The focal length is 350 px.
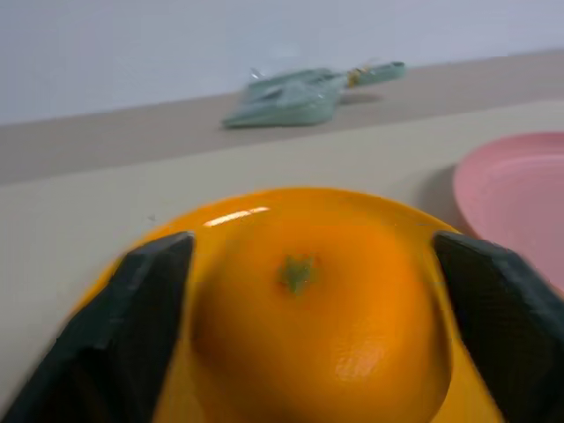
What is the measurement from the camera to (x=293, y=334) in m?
0.074

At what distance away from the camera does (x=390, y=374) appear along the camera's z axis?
0.243ft

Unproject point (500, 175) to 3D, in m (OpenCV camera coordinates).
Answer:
(0.164, -0.029, 0.258)

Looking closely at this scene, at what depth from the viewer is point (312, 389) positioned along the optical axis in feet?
0.227

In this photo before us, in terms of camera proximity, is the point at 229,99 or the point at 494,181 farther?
the point at 229,99

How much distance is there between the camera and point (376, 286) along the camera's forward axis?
0.082 meters

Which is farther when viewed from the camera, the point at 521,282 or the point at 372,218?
the point at 372,218

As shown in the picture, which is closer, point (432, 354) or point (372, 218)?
point (432, 354)

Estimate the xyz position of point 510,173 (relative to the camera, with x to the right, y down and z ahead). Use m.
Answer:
(0.173, -0.031, 0.260)

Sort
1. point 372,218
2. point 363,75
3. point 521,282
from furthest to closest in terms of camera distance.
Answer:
point 363,75 > point 372,218 > point 521,282

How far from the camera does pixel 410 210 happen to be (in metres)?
0.210

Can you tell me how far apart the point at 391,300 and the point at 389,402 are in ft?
0.071

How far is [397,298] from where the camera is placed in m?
0.083

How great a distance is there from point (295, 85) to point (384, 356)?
1.488 feet

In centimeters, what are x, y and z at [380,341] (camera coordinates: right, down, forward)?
(2.1, 2.8, 7.5)

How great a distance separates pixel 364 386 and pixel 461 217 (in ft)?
0.561

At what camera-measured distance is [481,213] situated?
220 millimetres

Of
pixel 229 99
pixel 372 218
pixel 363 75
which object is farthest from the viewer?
pixel 229 99

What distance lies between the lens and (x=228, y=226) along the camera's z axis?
21.5 cm

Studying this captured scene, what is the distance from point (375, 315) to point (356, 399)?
0.018 metres

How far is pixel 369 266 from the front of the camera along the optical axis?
3.37 inches

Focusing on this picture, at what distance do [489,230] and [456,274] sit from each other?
146mm

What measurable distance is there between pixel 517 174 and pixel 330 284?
25.0 centimetres
